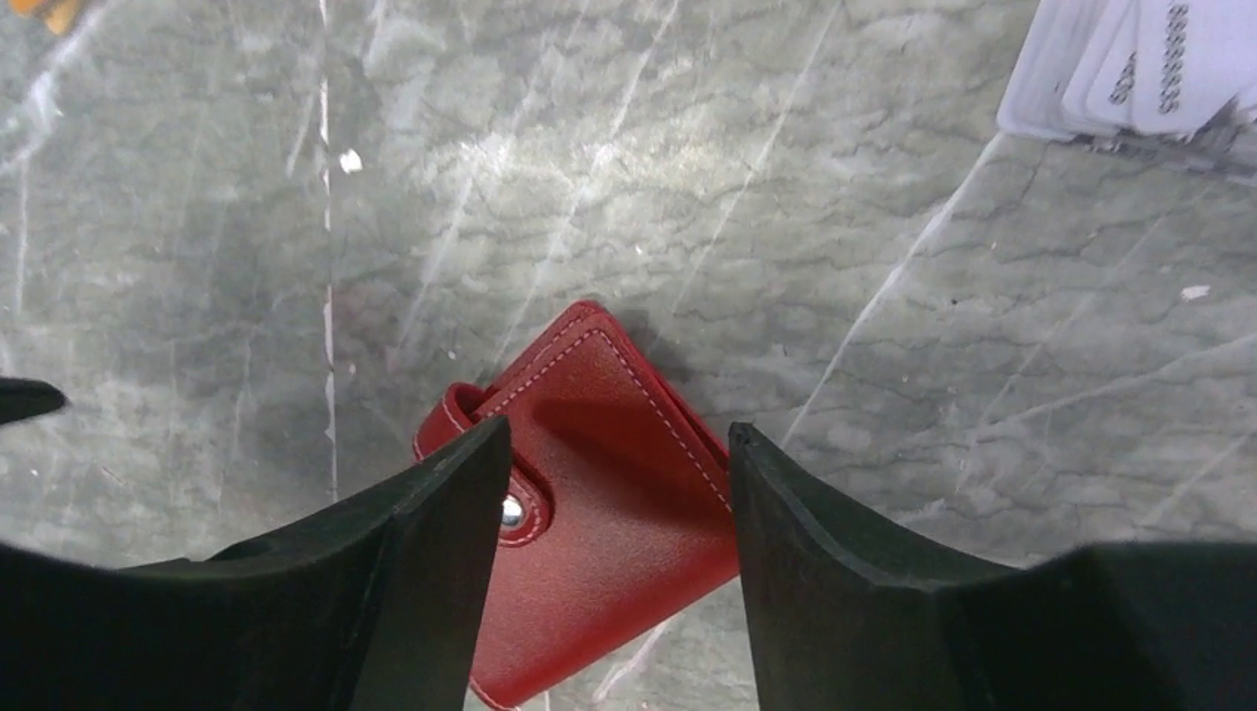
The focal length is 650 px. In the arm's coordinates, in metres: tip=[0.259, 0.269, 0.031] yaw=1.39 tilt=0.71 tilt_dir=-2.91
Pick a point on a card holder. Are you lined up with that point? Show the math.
Card holder: pixel (617, 544)
Going straight down, the gripper lands at: (621, 427)
Gap right in the image: about -0.001 m
Gap up in the image: about -0.032 m
Image right, in the arm's axes = (cos(yaw), sin(yaw)) = (cos(1.39), sin(1.39)) = (0.180, 0.984)
Image up, in the arm's axes = (-sin(yaw), cos(yaw)) = (-0.984, 0.180)
Move = gap right * image right + gap up * image up = -0.001 * (0.180, 0.984) + (-0.032) * (-0.984, 0.180) = (0.031, -0.007) m
New position = tip + move = (0.259, 0.269) + (0.031, -0.007) = (0.290, 0.262) m
Length of the move = sqrt(0.031^2 + (-0.007)^2) = 0.032 m
Lined up (within 0.02 m)? 0.032 >= 0.02, so no
